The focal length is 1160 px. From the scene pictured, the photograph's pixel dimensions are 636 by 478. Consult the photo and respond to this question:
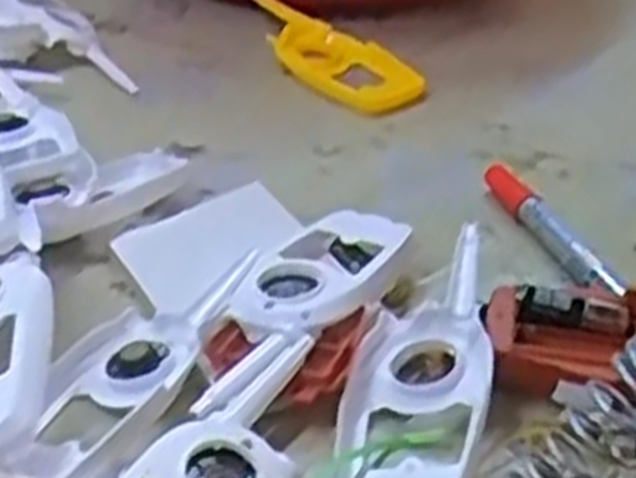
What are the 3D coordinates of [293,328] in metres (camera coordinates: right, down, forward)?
(-0.011, 0.039, 0.499)

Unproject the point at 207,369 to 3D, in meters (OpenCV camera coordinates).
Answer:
(-0.047, 0.056, 0.497)

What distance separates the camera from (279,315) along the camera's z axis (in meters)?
0.504

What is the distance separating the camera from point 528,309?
511mm

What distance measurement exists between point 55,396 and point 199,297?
7.7 centimetres

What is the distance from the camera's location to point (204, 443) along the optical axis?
43.5 cm

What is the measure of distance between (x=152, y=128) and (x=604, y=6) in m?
0.398

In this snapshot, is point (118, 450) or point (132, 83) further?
point (132, 83)

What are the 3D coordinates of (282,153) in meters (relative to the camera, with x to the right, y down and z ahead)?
(-0.021, -0.051, 0.690)

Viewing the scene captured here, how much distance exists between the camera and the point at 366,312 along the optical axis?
520 millimetres

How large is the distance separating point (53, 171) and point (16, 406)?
0.188 meters

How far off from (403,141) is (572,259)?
0.537 feet

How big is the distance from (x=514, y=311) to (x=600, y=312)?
0.038m

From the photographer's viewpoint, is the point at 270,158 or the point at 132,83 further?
the point at 132,83

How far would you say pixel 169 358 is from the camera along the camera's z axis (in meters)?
0.503

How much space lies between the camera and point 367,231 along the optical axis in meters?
0.568

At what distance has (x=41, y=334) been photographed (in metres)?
0.466

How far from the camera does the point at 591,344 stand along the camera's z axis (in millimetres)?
502

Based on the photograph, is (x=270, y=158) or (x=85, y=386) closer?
(x=85, y=386)

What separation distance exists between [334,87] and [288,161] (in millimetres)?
82

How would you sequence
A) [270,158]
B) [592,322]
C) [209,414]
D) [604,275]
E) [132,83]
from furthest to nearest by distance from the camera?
[132,83], [270,158], [604,275], [592,322], [209,414]

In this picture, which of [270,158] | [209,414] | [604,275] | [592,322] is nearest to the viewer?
[209,414]

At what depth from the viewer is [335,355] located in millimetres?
495
